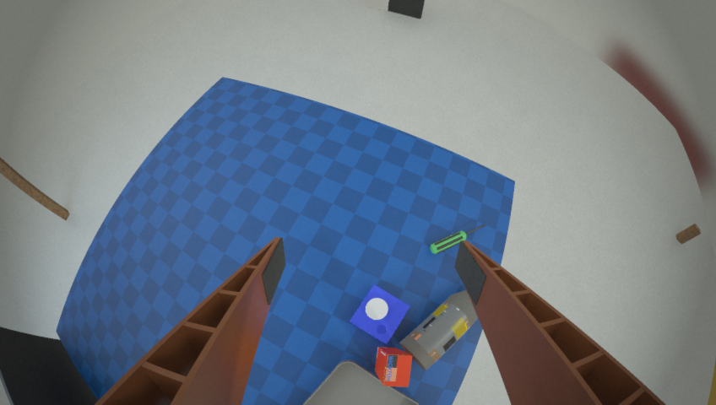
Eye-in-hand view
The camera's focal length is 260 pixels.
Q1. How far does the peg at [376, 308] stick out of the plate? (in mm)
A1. ~6 mm.

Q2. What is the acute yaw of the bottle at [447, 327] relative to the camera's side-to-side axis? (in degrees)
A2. ~39 deg.

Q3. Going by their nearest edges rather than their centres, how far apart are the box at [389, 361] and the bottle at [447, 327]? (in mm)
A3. ~6 mm.

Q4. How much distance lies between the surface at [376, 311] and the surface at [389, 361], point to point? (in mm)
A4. ~98 mm.

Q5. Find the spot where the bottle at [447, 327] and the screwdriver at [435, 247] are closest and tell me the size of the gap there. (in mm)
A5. ~66 mm.

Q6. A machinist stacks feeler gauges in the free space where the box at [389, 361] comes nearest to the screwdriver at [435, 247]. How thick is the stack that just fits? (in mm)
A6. ~154 mm.

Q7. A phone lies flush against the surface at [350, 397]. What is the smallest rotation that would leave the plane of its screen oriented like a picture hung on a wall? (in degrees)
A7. ~90 deg.

